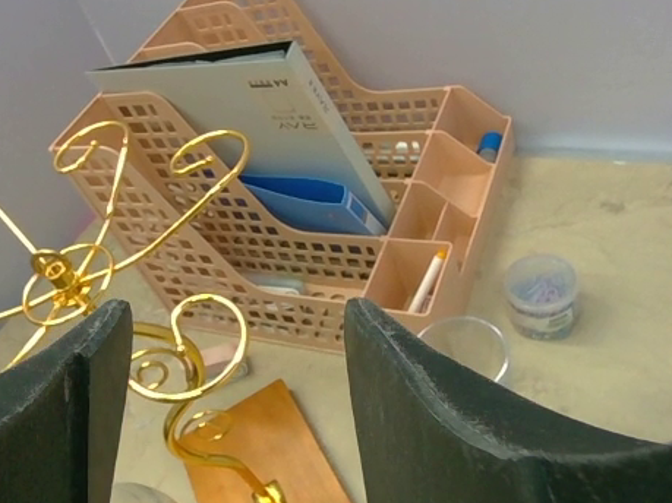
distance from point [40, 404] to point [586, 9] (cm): 68.1
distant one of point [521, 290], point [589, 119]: point [589, 119]
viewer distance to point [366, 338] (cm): 12.5
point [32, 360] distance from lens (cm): 9.7
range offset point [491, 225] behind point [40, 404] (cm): 62.3
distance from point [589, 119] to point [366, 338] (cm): 68.8
